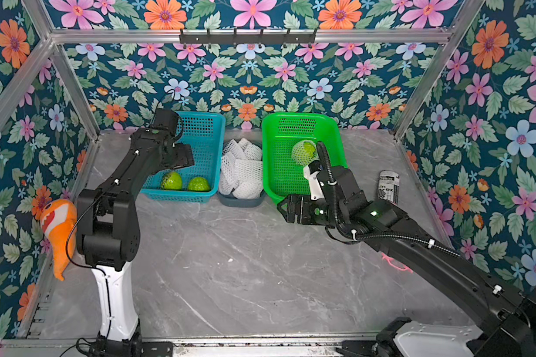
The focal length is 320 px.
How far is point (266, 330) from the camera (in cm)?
79.9
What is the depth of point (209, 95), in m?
1.143
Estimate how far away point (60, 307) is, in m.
0.834
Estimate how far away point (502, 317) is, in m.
0.409
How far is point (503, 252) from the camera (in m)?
0.811
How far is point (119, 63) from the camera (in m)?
1.032
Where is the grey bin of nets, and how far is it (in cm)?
(226, 200), 101.1 cm
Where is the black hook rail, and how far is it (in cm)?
(234, 38), 93.5 cm
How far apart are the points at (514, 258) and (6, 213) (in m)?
1.267
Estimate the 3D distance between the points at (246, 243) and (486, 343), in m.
0.597
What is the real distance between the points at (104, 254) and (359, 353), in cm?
63.1
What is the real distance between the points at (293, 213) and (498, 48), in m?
0.682
